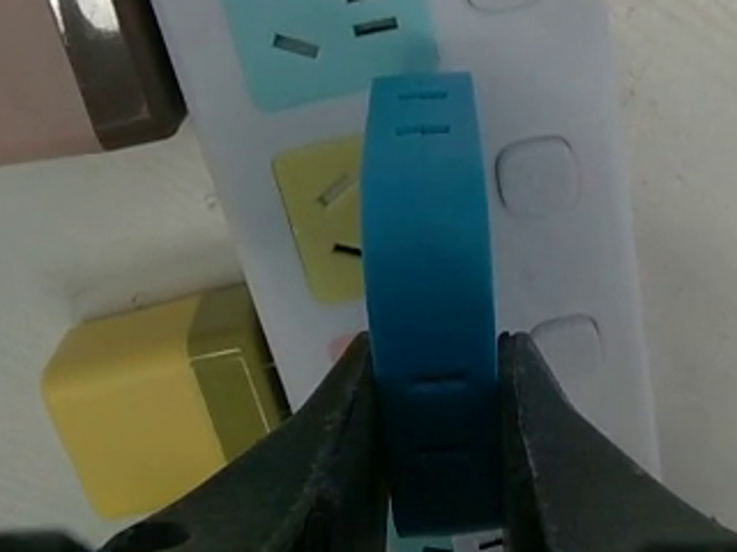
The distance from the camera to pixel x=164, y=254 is 0.210 m.
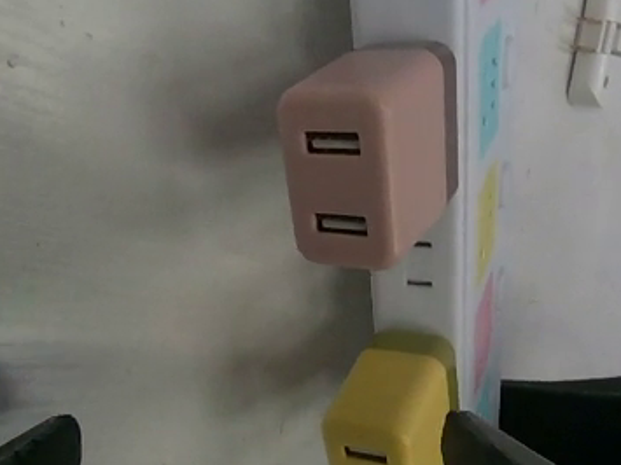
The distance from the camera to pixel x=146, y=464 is 0.183 m.
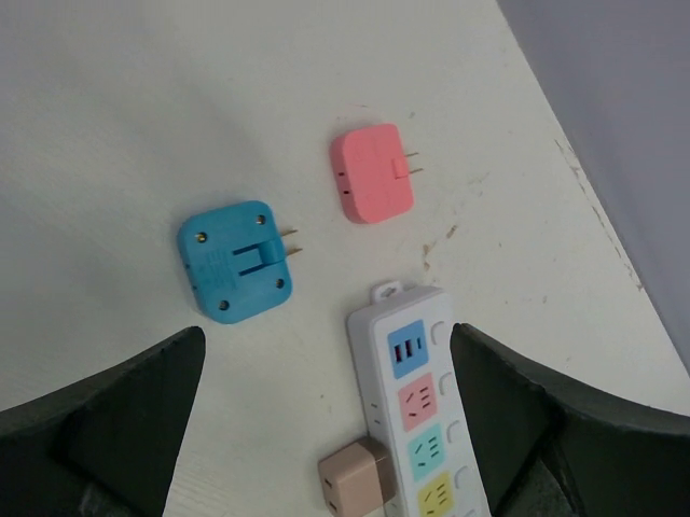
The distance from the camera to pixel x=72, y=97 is 0.204 m.
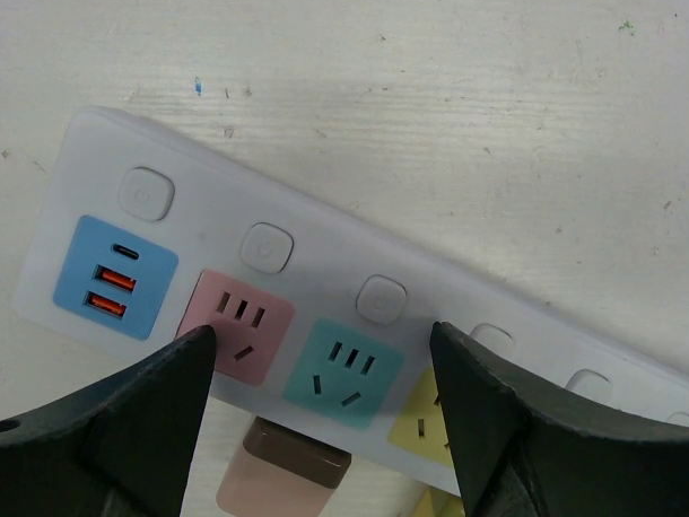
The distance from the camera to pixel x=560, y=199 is 0.169 m.
